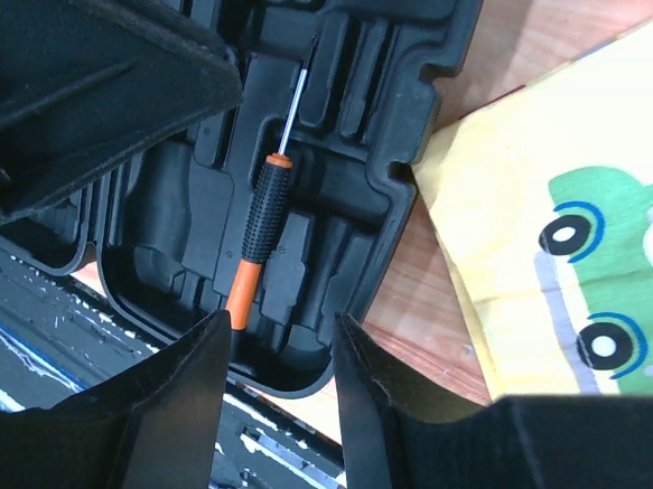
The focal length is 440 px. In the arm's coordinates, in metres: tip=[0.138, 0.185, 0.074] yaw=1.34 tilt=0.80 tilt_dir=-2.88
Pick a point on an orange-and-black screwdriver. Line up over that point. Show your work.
Orange-and-black screwdriver: at (263, 218)
Going straight down, the gripper lands at: (324, 297)
Gap right in the image ≈ -0.026 m
Gap up in the image ≈ 0.032 m
Image right, in the arm's axes = (cos(yaw), sin(yaw)) = (cos(1.34), sin(1.34)) = (0.229, 0.973)
Image up, in the arm's axes = (-sin(yaw), cos(yaw)) = (-0.973, 0.229)
Move = gap right × image right + gap up × image up = -0.026 × (0.229, 0.973) + 0.032 × (-0.973, 0.229) = (-0.037, -0.018) m
New position = tip + move = (0.138, 0.185) + (-0.037, -0.018) = (0.101, 0.167) m
Distance to move = √((-0.037)² + (-0.018)²) = 0.041 m
Lined up already (within 0.02 m)? 0.041 ≥ 0.02, so no
